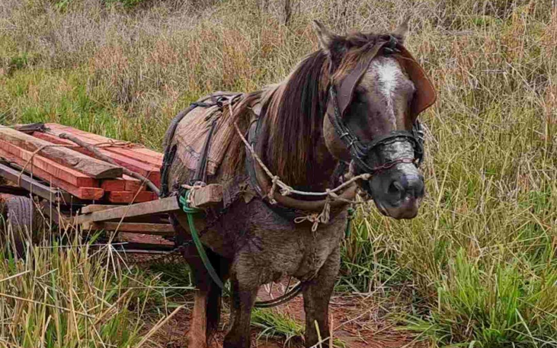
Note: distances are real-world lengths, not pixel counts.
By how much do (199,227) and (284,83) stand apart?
920 mm

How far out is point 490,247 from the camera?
3.64m

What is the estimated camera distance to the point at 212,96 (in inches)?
143

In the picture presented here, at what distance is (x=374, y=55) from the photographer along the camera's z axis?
7.03 feet

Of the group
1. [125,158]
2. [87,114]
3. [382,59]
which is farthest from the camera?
[87,114]

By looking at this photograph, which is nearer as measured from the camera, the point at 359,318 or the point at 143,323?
the point at 143,323

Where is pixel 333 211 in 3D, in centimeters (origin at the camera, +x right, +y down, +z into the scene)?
(23, 16, 262)

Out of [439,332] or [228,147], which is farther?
[439,332]

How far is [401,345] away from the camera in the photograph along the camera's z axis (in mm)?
3652

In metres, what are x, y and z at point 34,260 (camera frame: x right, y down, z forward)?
(-1.06, 0.38, 2.76)

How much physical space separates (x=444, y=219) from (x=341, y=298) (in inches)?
33.8

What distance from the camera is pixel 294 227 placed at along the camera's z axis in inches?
102

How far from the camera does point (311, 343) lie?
290 centimetres

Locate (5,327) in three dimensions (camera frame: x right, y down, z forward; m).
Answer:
(-1.03, 0.58, 2.41)

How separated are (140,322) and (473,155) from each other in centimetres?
262

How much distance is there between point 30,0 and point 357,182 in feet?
48.8

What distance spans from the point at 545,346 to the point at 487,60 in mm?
3046

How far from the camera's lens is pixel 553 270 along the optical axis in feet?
11.4

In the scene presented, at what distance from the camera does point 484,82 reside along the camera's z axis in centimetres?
546

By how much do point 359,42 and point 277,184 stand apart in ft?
2.10

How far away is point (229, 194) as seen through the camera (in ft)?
9.09

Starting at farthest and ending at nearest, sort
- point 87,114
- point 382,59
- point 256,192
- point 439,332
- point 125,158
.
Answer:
point 87,114, point 125,158, point 439,332, point 256,192, point 382,59

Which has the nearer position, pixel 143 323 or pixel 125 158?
pixel 143 323
